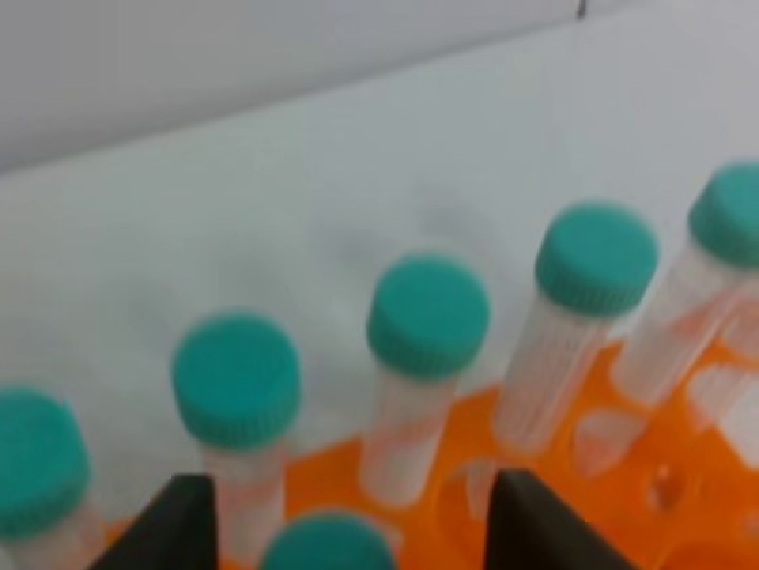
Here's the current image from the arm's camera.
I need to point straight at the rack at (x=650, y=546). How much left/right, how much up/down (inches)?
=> right by 3.4 in, down by 2.7 in
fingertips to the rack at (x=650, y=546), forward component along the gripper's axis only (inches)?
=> roughly 3.4 in
